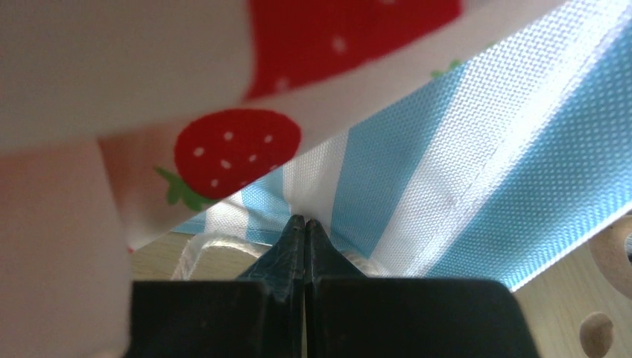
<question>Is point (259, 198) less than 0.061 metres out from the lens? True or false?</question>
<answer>false</answer>
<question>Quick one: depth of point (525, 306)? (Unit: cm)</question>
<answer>12.2 centimetres</answer>
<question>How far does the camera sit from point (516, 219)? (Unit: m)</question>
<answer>0.088 metres</answer>
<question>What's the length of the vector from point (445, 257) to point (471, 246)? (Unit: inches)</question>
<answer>0.4 inches</answer>
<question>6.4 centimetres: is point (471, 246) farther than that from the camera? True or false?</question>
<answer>true</answer>
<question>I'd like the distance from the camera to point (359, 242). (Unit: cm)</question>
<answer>13.0 centimetres</answer>
